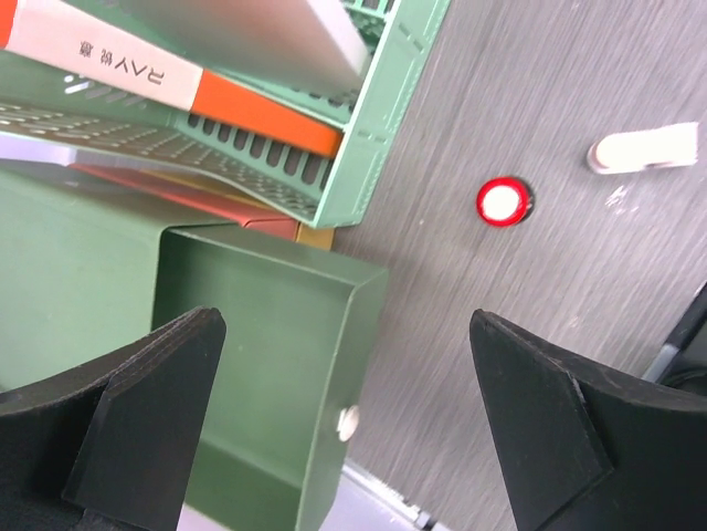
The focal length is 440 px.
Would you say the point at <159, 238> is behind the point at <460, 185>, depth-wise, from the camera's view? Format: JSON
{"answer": false}
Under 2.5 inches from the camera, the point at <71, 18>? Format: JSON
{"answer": false}
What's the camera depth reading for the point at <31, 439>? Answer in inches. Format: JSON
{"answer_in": 2.4}
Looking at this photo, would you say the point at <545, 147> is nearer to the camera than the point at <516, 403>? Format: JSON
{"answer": false}
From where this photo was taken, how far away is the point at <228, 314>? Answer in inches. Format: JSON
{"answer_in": 12.9}
